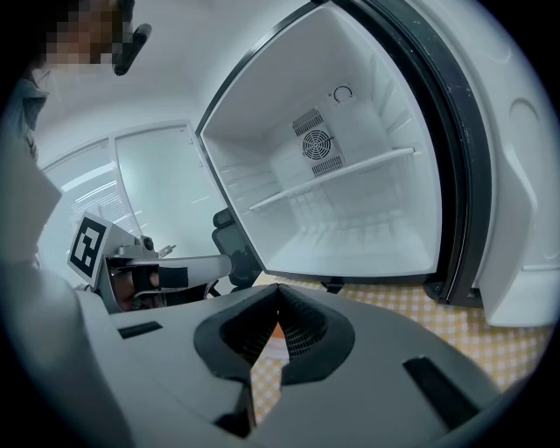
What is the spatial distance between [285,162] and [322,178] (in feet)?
0.777

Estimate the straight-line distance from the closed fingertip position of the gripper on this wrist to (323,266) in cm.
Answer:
19.5

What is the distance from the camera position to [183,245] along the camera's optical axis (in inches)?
44.16

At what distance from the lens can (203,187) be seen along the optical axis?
1371 millimetres

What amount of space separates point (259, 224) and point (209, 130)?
27.9 cm

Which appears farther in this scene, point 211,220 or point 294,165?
point 211,220

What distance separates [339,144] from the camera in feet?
0.989

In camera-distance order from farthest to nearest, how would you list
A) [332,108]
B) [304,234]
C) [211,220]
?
[211,220] > [304,234] > [332,108]

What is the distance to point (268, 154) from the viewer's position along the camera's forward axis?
0.427 m

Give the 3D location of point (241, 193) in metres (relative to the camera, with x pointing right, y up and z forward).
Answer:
(-0.101, 0.073, 0.341)

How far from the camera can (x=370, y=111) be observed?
0.721 feet

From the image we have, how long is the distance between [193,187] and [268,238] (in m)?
1.359

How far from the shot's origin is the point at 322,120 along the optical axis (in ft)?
0.965

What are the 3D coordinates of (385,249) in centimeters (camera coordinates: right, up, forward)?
(20.4, -5.5, 21.4)

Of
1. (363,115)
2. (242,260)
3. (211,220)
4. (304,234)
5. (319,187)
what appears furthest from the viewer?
(211,220)

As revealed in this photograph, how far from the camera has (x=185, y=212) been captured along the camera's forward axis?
118.9 centimetres

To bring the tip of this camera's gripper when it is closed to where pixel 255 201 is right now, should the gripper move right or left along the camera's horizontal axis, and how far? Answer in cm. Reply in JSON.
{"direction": "left", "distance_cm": 6.4}

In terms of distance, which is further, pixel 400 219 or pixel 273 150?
pixel 273 150

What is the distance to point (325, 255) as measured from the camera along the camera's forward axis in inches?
11.72

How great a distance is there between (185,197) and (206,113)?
1283 mm

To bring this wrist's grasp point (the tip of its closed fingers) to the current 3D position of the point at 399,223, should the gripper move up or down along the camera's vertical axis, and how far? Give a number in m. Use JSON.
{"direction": "up", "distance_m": 0.048}

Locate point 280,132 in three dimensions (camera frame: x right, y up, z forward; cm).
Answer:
(0.1, 28.0, 37.3)

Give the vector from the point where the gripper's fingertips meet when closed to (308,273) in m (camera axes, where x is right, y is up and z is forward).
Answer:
(0.069, -0.062, 0.170)

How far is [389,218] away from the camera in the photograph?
28.5 centimetres

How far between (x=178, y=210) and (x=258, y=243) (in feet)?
4.128

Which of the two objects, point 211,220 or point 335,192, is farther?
point 211,220

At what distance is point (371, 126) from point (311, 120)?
15.6cm
